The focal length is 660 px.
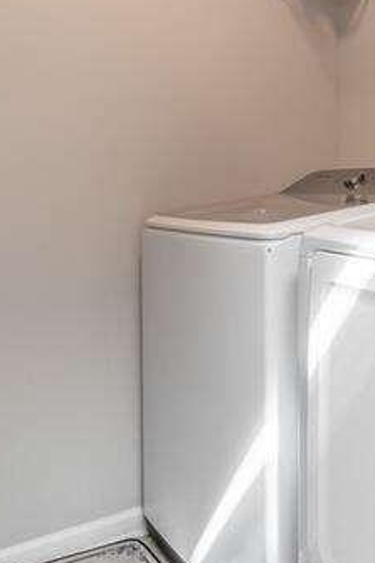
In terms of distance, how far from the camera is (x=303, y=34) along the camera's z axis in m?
2.31

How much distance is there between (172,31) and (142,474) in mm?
1402

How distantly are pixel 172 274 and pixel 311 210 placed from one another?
47cm

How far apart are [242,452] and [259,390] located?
0.17 metres

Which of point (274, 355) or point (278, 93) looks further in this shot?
point (278, 93)

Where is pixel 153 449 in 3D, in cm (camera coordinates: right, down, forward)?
(-9, 48, 205)

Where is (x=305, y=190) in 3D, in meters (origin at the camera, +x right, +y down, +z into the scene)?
(0.37, -0.29, 2.03)

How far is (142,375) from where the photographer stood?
2.13 meters

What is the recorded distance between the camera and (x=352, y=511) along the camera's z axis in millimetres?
1206

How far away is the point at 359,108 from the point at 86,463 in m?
1.50

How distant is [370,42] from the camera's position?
223cm

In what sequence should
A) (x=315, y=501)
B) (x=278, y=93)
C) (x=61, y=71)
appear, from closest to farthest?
(x=315, y=501), (x=61, y=71), (x=278, y=93)

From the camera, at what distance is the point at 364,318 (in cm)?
113

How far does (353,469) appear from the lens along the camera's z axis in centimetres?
119

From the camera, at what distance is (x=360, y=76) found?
2302 mm

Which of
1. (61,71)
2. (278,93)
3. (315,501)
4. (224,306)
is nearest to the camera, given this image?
(315,501)

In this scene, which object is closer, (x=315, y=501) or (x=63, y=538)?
(x=315, y=501)

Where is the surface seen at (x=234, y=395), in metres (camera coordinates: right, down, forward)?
(0.11, 0.25, 1.54)

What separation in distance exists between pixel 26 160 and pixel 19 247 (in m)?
0.24

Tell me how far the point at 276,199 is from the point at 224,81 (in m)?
0.52

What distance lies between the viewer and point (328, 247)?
1229 millimetres

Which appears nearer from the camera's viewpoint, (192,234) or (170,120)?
(192,234)

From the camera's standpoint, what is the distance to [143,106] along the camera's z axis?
204 cm
